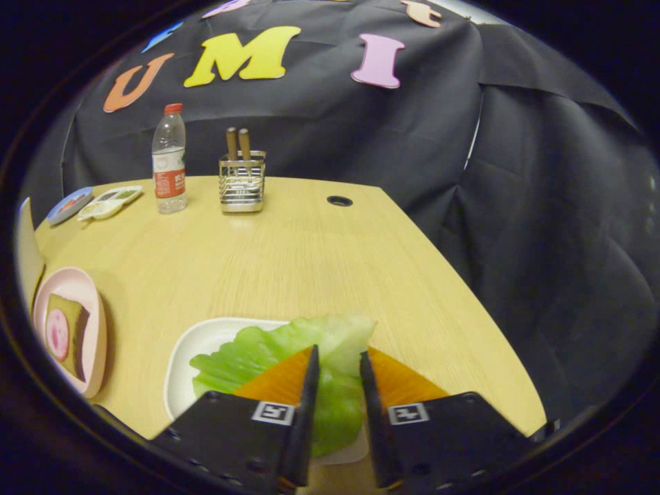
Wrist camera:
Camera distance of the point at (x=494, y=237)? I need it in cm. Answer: That's 57.1 cm.
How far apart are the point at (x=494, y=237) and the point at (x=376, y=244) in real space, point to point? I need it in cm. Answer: Roughly 50.6 cm in a straight line.
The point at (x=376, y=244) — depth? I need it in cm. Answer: 35.1 cm.
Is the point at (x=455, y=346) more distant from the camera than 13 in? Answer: No.
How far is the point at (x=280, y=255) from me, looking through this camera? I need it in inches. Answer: Looks like 11.3 in.
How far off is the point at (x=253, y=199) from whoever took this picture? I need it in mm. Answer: I'd say 361 mm.
